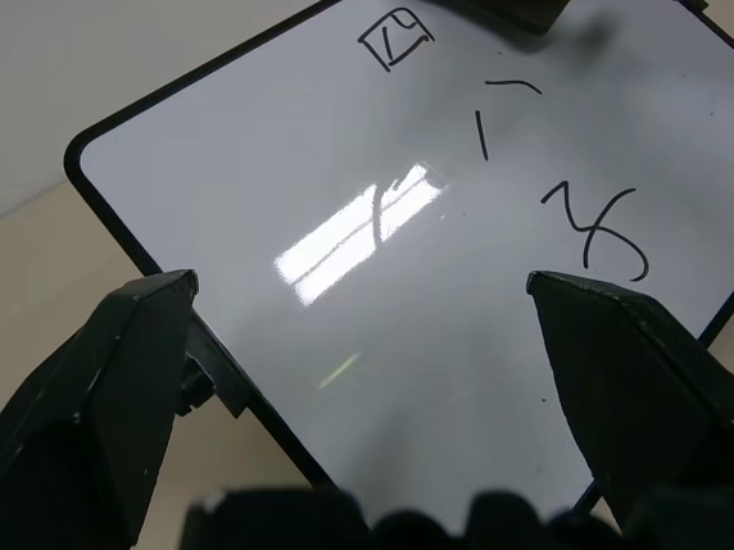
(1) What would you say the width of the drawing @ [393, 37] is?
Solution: 2 cm
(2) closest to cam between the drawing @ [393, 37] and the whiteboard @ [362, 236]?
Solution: It's the whiteboard.
